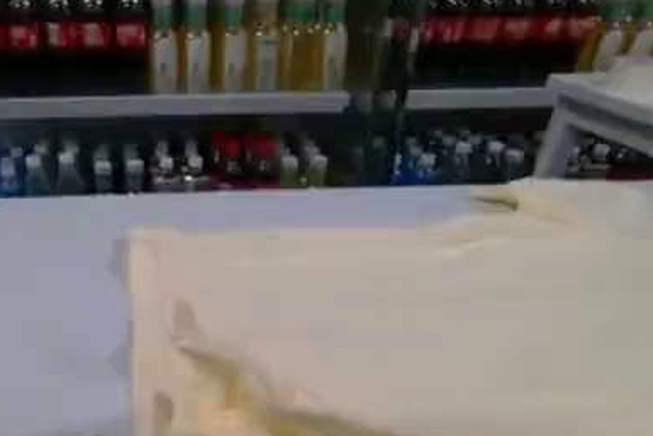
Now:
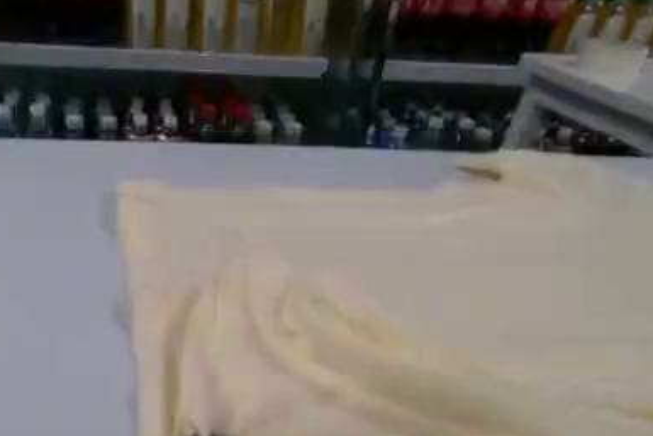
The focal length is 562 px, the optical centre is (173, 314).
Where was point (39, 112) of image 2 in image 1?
[68, 160]
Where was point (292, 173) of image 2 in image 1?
[317, 217]
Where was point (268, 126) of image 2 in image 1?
[293, 160]
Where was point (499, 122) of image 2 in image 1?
[530, 143]
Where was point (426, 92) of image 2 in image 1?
[453, 118]
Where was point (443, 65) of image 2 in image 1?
[467, 91]
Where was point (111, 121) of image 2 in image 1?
[137, 164]
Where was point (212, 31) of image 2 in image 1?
[233, 74]
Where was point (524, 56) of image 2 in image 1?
[552, 78]
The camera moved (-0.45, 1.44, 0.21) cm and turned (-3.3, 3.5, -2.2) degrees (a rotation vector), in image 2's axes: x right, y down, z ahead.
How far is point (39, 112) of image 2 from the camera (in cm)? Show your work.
Same point in image 1: (68, 160)
Lens distortion: small
With the camera's turn undone = (68, 160) rotated by (3.3, -3.5, 2.2) degrees = (37, 118)
Parallax in y = 118 - 112 = 6 px, too small to triangulate
Depth ≈ 122.0 cm
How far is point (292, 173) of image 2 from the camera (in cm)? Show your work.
Same point in image 1: (317, 217)
Lens distortion: small
With the camera's turn undone = (317, 217) rotated by (3.3, -3.5, 2.2) degrees = (287, 190)
Parallax in y = 190 - 173 = 17 px
Pixels from centre = 190 - 314 = -124 px
Depth = (focal length · move down - pixels from centre · move ahead) / parallax = (562 · 1.44 - (-124) · 0.21) / 17 = (809.28 - (-26.04)) / 17 = 835.32 / 17 = 49.1 cm
